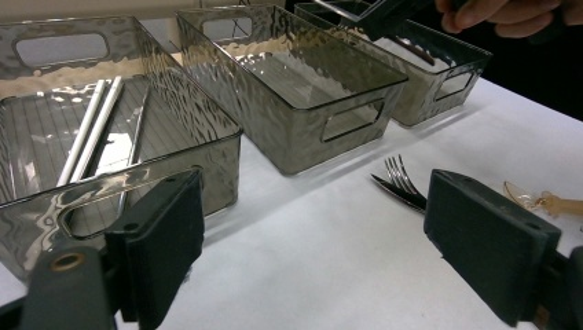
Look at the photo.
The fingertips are 12.2 cm off the work surface.
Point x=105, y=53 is 3.7 cm above the work surface.
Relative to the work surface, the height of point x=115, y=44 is 4.7 cm.
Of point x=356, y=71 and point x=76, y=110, point x=76, y=110 is lower.
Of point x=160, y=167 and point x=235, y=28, point x=235, y=28 is lower.
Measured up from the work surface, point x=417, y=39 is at 5.5 cm.
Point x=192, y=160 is 6.7 cm above the work surface.
